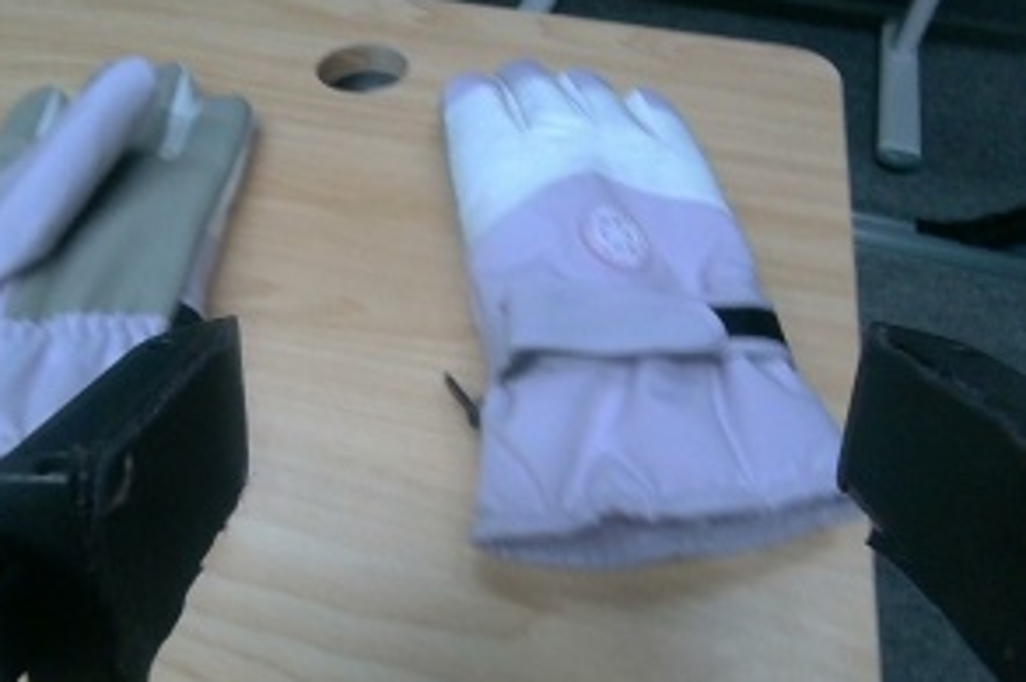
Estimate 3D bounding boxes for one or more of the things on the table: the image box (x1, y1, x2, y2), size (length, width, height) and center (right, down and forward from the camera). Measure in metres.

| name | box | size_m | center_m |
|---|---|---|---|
| lavender glove | [445, 63, 851, 567] | [0.219, 0.104, 0.040] | [0.032, -0.028, 0.287] |

